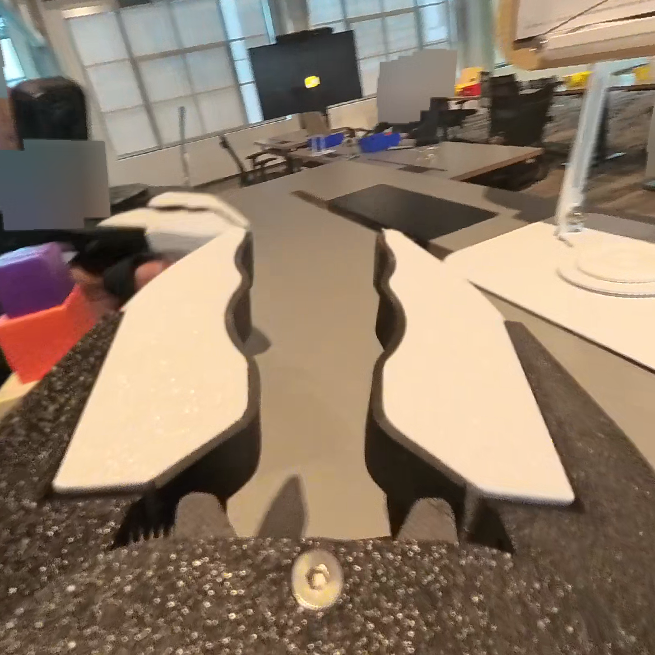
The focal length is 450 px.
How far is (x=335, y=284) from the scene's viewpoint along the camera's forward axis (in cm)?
40.4

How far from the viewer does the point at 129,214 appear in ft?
0.92

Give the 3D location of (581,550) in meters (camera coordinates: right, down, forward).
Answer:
(0.031, 0.026, 0.060)

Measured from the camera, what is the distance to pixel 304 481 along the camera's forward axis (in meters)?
0.23

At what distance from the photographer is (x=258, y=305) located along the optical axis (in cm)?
39.7

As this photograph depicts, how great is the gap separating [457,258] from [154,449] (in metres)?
0.36

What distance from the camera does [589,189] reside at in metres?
3.78

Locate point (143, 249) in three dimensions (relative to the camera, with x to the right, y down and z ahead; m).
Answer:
(-0.114, -0.051, 0.270)

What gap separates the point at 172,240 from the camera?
25.8 centimetres

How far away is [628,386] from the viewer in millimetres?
239

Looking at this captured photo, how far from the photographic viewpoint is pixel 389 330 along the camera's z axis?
0.332 ft

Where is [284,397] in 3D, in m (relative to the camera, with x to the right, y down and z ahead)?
(-0.027, 0.039, 0.282)

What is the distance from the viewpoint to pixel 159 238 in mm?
257
